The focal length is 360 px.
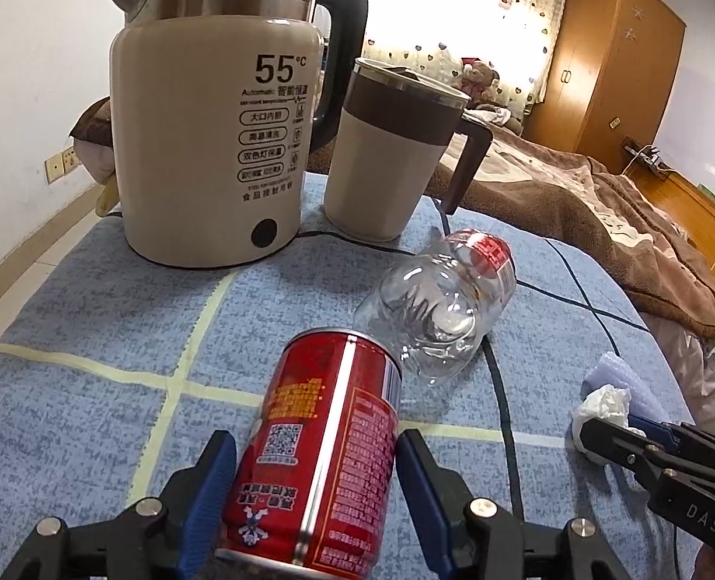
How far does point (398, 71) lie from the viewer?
22.5cm

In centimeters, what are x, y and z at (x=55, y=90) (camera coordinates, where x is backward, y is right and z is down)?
(-72.0, -93.1, -72.0)

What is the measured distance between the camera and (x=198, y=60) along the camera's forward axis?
14.1cm

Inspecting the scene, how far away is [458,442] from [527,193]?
1.790 feet

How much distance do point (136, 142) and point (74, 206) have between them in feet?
4.132

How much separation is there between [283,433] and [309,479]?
0.017 meters

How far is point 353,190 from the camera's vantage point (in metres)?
0.265

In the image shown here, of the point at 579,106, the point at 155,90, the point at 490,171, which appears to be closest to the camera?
the point at 155,90

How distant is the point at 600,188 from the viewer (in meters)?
1.430

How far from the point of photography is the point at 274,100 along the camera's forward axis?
0.575 ft

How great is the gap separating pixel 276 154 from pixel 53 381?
17.4 centimetres

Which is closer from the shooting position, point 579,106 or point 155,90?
point 155,90

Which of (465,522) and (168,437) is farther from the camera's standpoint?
(168,437)

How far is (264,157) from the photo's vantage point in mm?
195

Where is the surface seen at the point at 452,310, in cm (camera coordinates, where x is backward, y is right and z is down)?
(-15.6, 4.2, 0.8)

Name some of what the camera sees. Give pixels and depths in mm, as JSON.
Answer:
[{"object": "mug", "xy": [390, 154], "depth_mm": 238}, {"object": "kettle", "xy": [215, 147], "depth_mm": 174}, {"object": "blue table cloth", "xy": [85, 410], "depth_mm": 118}, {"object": "red can", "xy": [319, 457], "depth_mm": 90}]

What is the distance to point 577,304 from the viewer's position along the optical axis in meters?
0.308

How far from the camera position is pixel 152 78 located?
0.463 ft
